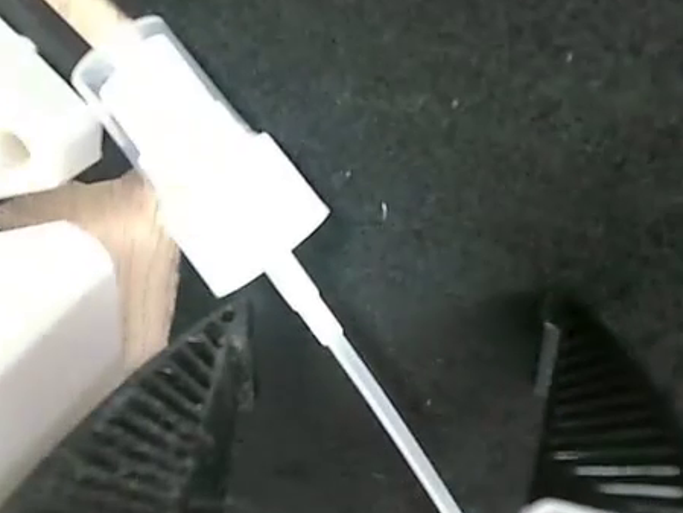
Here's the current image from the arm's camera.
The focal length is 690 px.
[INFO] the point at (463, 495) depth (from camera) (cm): 15.0
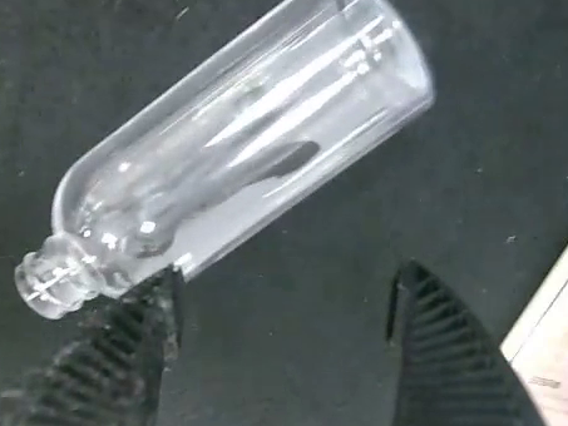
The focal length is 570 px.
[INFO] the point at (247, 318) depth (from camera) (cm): 18.9
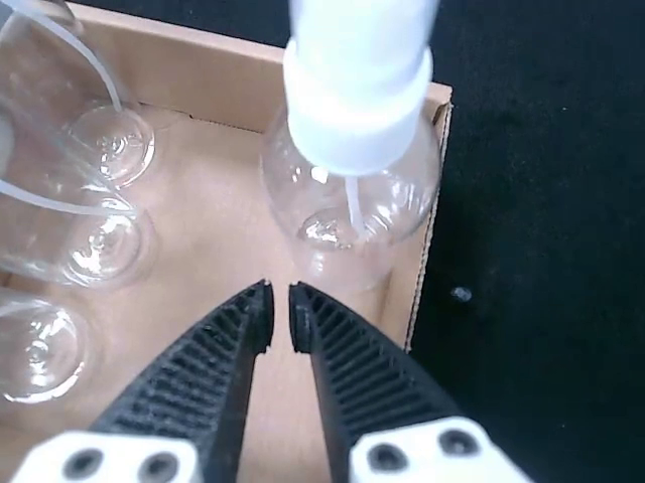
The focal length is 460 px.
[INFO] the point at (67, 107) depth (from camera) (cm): 19.1
